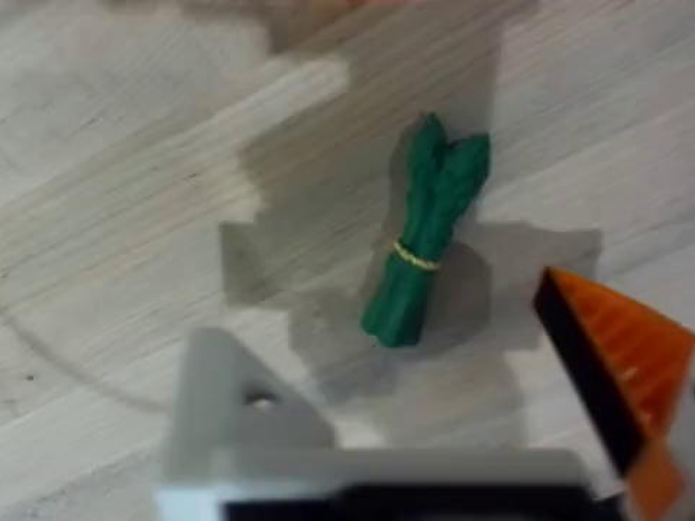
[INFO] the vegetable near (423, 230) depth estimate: 21 cm.
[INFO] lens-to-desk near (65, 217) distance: 22 cm.
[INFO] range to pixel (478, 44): 21 cm.
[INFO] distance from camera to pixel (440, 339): 26 cm.
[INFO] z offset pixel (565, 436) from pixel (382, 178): 6 cm.
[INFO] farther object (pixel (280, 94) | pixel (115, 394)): Pixel (115, 394).
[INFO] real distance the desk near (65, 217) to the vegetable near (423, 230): 15 cm.
